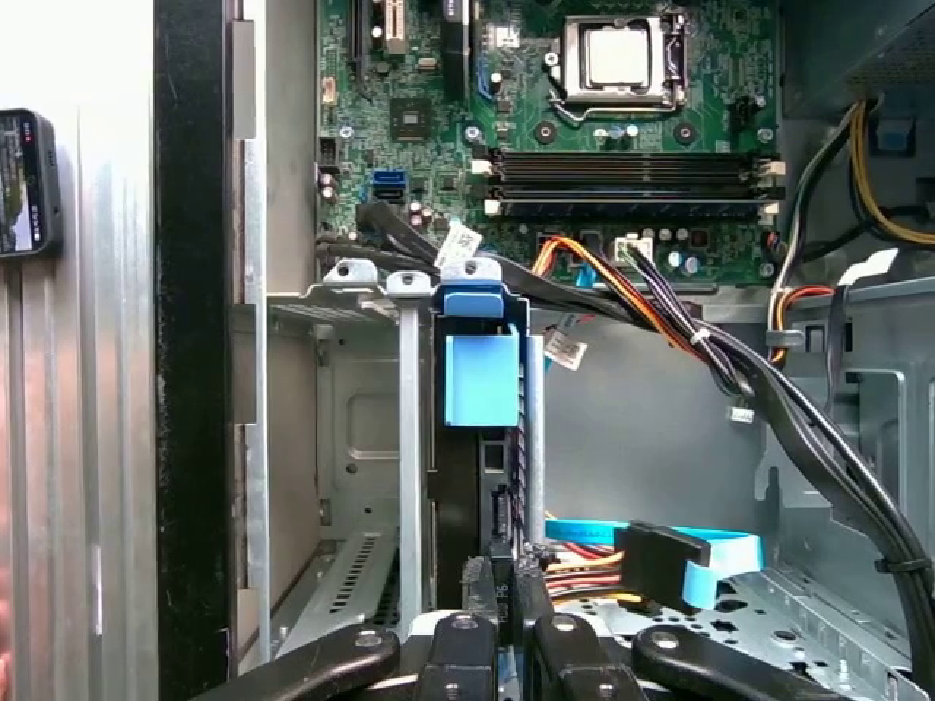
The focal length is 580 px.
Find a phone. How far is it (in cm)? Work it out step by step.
Location: (31, 212)
Endpoints: (31, 111), (31, 254)
Apparent size = 254 − 111 = 143 px
Real size ≈ 7.6 cm
Distance = focal length × real size ÷ apparent size = 580 × 7.6 ÷ 143 = 30.8 cm
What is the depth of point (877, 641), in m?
0.219
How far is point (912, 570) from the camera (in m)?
0.188
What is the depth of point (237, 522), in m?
0.151
